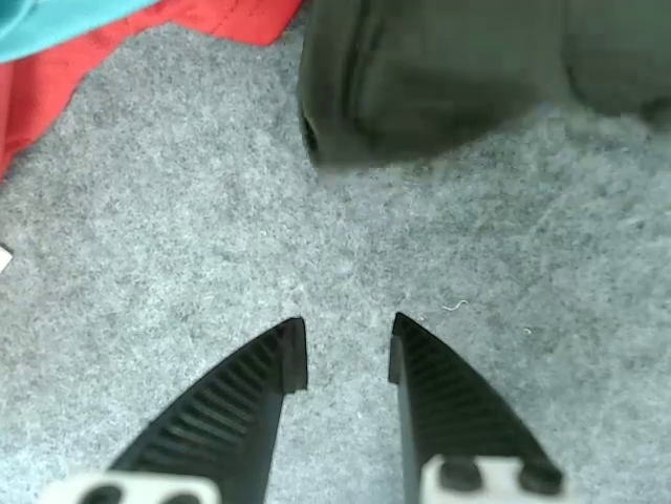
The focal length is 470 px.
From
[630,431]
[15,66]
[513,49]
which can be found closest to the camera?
[15,66]

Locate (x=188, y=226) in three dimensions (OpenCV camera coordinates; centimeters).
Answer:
(-5.5, -1.0, 17.8)

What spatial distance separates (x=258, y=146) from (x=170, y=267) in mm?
59

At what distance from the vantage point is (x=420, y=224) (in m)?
0.18

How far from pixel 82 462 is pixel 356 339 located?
0.14 m

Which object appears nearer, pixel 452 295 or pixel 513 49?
pixel 513 49

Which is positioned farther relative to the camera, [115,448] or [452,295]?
[115,448]

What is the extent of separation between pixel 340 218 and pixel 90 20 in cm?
9.8

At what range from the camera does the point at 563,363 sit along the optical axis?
0.20 metres

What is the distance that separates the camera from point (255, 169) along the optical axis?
0.17m

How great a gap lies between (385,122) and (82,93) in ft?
0.34

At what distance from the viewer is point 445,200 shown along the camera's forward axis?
0.18 m

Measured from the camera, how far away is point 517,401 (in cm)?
20.8

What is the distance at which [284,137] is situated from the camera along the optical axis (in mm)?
167

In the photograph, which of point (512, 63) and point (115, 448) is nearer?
point (512, 63)

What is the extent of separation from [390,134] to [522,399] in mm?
129

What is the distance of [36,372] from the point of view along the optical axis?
20.1cm

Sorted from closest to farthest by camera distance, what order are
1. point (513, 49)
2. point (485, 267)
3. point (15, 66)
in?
point (15, 66)
point (513, 49)
point (485, 267)

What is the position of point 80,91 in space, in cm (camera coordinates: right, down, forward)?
(-8.6, -5.5, 16.1)

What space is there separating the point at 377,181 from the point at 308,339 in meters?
0.07

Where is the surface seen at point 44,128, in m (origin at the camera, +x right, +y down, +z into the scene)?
(-0.098, -0.043, 0.161)

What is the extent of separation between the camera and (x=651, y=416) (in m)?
0.21

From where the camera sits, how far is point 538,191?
0.17m
